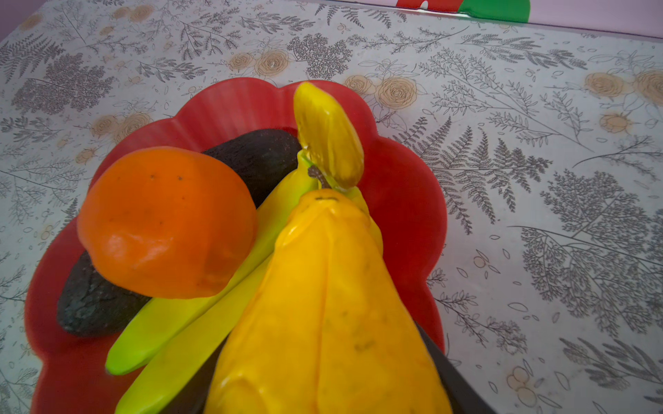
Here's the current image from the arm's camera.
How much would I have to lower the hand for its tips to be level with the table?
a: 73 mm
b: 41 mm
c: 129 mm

a

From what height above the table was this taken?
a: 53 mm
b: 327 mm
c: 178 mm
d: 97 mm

c

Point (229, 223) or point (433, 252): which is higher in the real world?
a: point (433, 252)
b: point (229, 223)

b

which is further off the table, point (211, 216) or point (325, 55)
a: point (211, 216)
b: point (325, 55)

a

